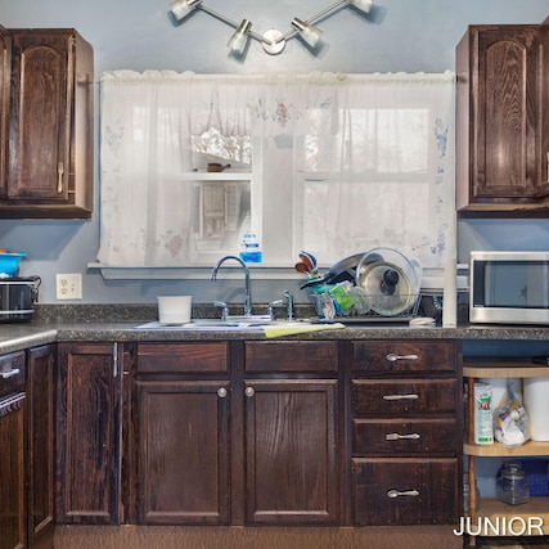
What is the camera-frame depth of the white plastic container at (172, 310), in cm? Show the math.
Edges: (157, 310), (191, 310)
Physical span across the line of sight: about 13.9 cm
Span in the image = 191 - 157 = 34 px
Focal length: about 630 px
Distance = focal length * physical span / span in the image = 630 * 13.9 / 34 = 257.6 cm
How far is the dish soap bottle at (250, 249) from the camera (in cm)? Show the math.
Edges: (250, 231), (250, 263)
Physical span across the line of sight: about 13.7 cm
Span in the image = 263 - 231 = 32 px
Distance = focal length * physical span / span in the image = 630 * 13.7 / 32 = 269.7 cm
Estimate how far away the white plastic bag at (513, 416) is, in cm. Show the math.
Edges: (508, 386), (512, 446)
Physical span across the line of sight: about 23.0 cm
Span in the image = sqrt((512 - 508)^2 + (446 - 386)^2) = 60 px
Distance = focal length * physical span / span in the image = 630 * 23.0 / 60 = 241.5 cm
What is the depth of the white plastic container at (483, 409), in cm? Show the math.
Edges: (483, 382), (483, 444)
Physical span across the line of sight: about 23.2 cm
Span in the image = 444 - 382 = 62 px
Distance = focal length * physical span / span in the image = 630 * 23.2 / 62 = 235.7 cm
